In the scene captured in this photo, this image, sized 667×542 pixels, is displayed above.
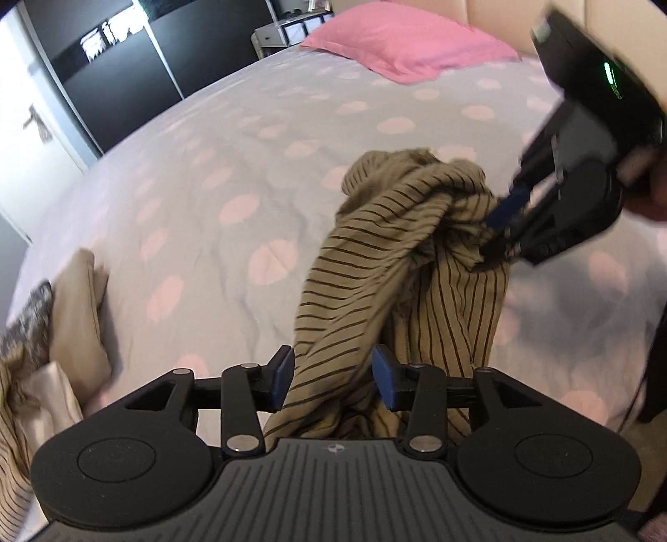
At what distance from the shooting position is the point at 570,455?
0.05 meters

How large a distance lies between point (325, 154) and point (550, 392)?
1.639 feet

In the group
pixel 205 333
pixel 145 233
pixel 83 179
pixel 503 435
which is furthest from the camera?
pixel 83 179

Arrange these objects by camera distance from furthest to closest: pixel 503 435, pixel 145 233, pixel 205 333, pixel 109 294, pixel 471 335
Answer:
pixel 145 233 → pixel 109 294 → pixel 205 333 → pixel 471 335 → pixel 503 435

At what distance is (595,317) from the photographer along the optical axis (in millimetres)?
248

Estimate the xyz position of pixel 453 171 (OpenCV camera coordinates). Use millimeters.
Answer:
(123, -113, 297)

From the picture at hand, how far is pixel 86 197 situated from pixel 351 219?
3.675 ft

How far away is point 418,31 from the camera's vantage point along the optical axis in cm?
68.4

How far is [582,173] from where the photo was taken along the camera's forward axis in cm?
12.8

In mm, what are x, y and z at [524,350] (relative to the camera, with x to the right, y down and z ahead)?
(182, 70, 257)

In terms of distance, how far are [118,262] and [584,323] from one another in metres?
0.75

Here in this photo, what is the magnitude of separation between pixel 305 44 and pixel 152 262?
1151 millimetres

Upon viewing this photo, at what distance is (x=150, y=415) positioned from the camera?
0.06 metres

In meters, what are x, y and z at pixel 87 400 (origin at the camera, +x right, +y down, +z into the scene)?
(-0.369, 0.180, 0.323)

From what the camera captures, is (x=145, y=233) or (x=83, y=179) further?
(x=83, y=179)

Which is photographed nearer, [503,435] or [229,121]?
[503,435]

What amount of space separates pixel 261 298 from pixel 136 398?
0.30 m

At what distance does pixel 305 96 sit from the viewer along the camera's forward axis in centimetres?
74.0

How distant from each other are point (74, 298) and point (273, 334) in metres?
0.37

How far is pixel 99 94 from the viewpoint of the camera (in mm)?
1410

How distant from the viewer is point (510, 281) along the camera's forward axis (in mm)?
302

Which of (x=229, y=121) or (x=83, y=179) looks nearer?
(x=229, y=121)

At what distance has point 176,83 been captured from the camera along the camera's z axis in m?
1.72
